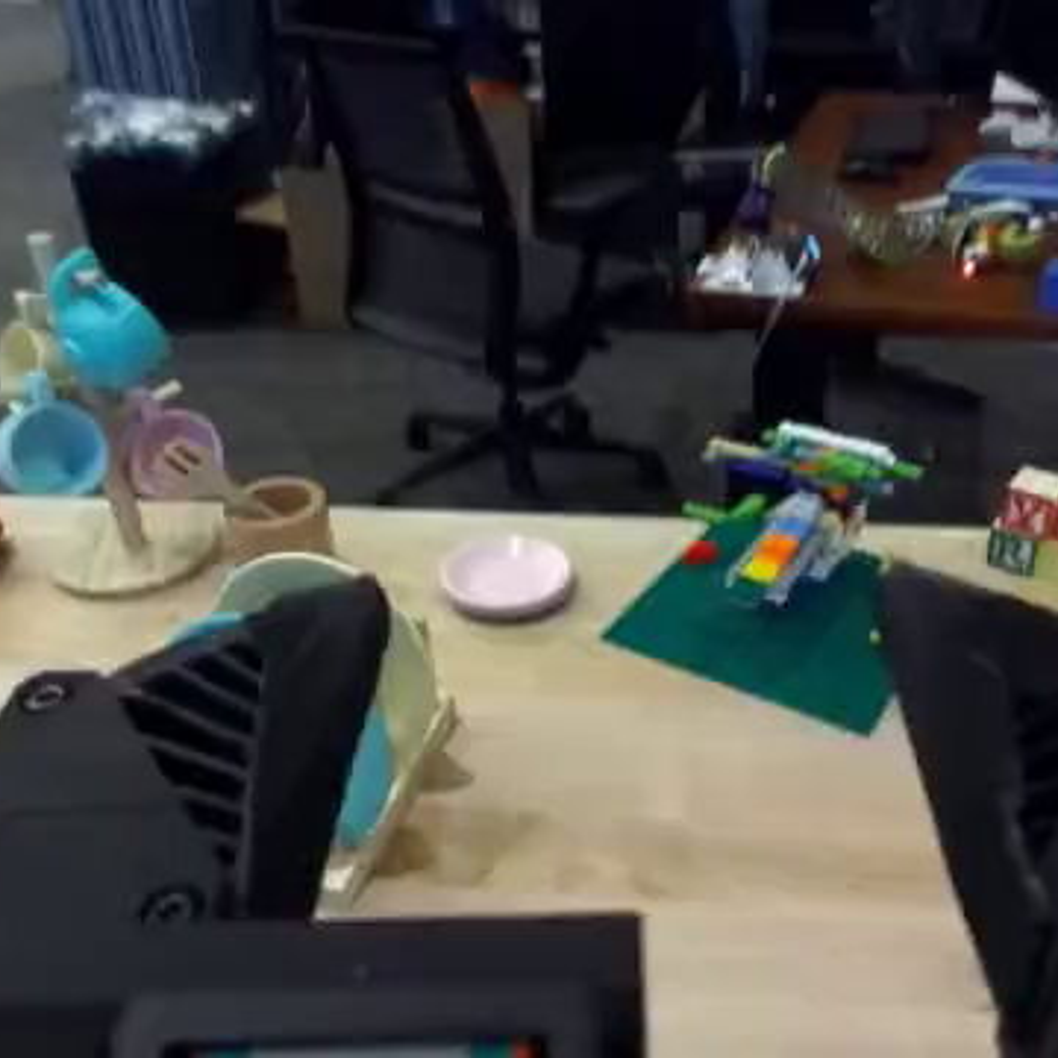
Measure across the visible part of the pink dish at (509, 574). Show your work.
Actual size: about 8.0 cm
Edges: (442, 578), (574, 578)
Apparent size = 574 - 442 = 132 px
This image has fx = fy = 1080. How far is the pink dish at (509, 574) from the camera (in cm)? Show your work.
Depth = focal length * actual size / apparent size = 1080 * 8.0 / 132 = 65.5 cm
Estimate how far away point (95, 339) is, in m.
0.58
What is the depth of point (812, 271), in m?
1.47
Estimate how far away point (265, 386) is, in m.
3.01
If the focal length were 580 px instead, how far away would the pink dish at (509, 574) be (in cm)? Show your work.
Depth = focal length * actual size / apparent size = 580 * 8.0 / 132 = 35.2 cm
